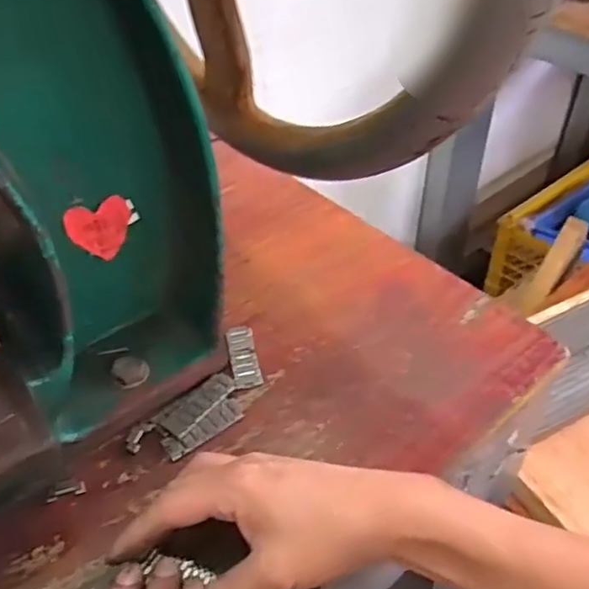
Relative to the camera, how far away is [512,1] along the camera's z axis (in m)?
0.225

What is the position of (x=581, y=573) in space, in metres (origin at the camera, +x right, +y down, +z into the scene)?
(0.118, 0.115, 0.273)

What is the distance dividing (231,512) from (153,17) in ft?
0.772

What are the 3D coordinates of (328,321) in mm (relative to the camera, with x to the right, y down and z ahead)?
(24, 20, 469)

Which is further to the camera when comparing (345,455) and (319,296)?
(319,296)

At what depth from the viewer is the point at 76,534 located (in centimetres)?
35.6

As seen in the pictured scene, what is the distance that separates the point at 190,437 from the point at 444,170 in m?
0.894

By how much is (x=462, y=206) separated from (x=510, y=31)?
3.453ft

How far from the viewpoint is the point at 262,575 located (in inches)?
11.85

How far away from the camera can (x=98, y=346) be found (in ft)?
1.433

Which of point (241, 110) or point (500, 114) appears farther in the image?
point (500, 114)

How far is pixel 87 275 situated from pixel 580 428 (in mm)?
498

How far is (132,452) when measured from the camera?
391 millimetres

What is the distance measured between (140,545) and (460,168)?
1.005 metres

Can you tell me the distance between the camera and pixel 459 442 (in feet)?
1.332

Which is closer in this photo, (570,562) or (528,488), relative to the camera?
(570,562)

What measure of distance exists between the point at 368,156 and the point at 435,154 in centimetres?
86.1

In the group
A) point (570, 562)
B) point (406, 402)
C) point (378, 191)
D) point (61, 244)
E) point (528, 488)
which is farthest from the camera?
point (378, 191)

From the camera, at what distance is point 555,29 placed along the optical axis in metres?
0.916

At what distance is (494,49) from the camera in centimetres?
24.2

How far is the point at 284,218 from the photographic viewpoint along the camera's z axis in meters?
0.557

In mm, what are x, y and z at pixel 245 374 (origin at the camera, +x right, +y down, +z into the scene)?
(-33, 53, 431)

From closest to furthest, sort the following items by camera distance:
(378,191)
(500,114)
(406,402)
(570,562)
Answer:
(570,562) < (406,402) < (378,191) < (500,114)
